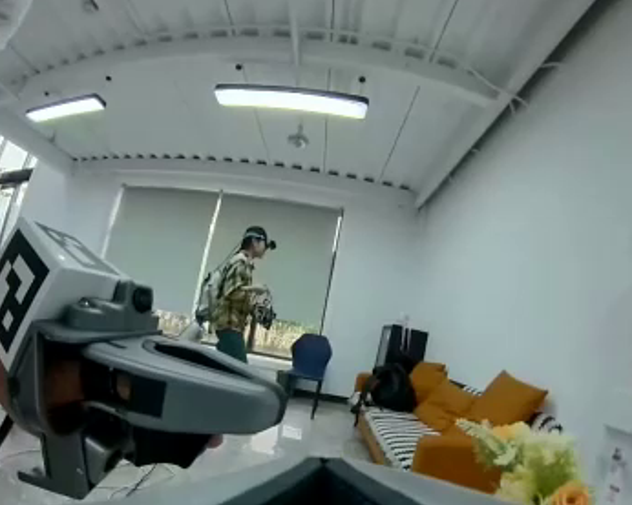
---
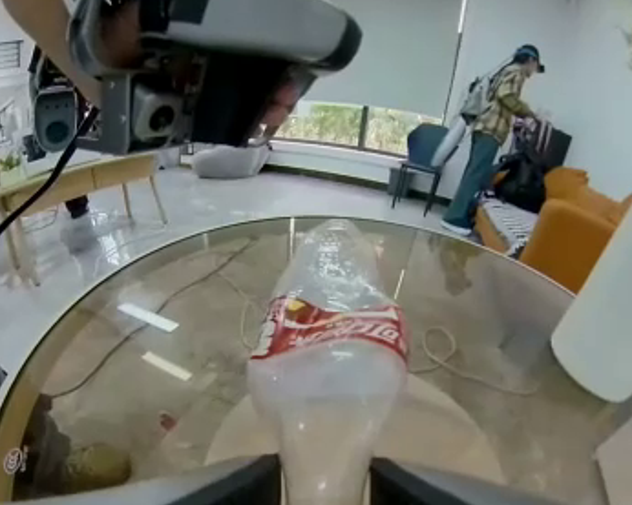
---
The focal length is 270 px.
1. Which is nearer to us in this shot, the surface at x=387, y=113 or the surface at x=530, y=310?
The surface at x=530, y=310.
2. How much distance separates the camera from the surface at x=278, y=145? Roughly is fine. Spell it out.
Three hundred sixty-nine centimetres.
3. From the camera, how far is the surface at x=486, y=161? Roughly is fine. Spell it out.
One hundred ninety-four centimetres.
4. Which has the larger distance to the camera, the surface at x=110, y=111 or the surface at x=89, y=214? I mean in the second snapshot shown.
The surface at x=89, y=214.
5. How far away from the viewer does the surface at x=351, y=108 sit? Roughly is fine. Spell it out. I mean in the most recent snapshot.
Three hundred forty-three centimetres.
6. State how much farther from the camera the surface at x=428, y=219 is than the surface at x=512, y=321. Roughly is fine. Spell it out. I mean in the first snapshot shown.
Two hundred seventeen centimetres.
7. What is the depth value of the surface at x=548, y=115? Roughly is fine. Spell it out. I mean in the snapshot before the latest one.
One hundred forty-seven centimetres.
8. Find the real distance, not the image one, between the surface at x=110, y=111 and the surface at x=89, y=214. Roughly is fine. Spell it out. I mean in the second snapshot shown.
Two hundred sixty-two centimetres.
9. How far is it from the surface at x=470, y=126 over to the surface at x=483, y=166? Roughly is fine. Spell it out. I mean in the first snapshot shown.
Thirty-eight centimetres.
